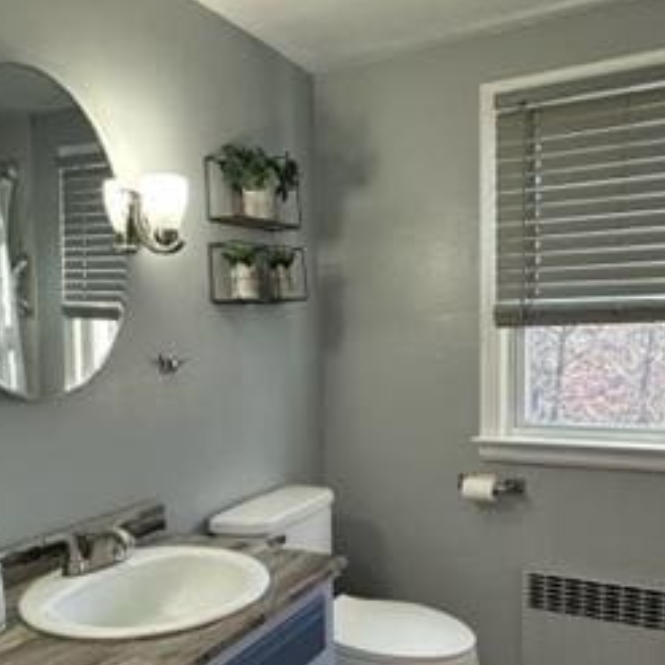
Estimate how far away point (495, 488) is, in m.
2.248
